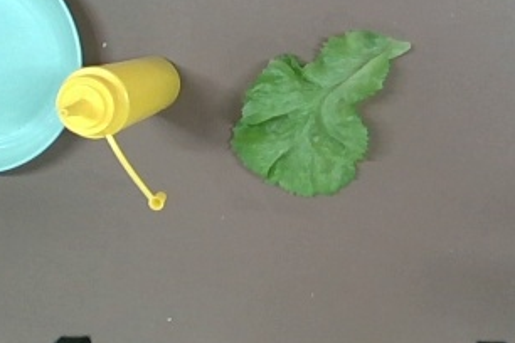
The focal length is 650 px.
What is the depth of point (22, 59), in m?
0.56
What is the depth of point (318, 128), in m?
0.55
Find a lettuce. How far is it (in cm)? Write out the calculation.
Pixel: (315, 113)
Endpoints: (280, 187), (342, 34)
Size in pixels = √((342 - 280)² + (187 - 34)²) = 165 px
Actual size ≈ 14.2 cm
Distance = focal length × actual size / size in pixels = 650 × 14.2 / 165 = 55.9 cm
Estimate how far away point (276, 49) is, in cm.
55.4
